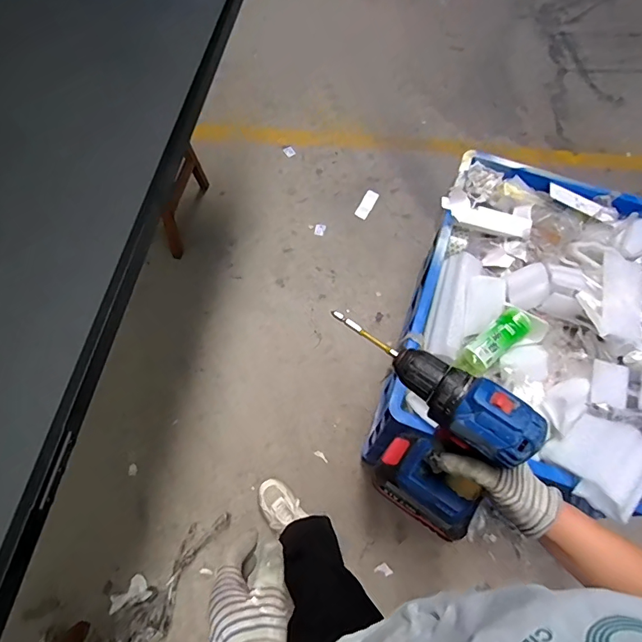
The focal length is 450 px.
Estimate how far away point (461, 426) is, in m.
0.42
